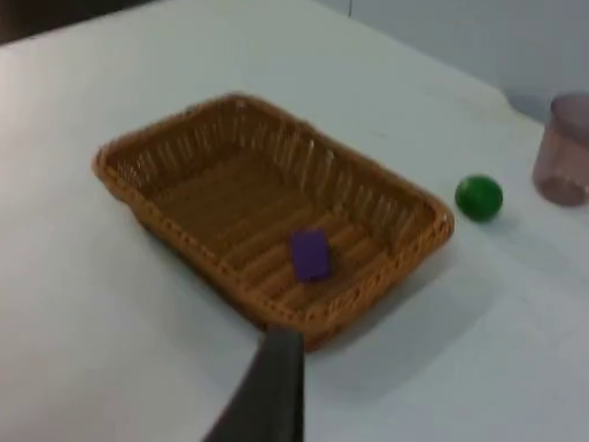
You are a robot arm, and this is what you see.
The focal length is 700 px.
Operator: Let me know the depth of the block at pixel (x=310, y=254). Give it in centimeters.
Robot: 59.3
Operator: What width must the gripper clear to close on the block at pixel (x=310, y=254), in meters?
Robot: 0.032
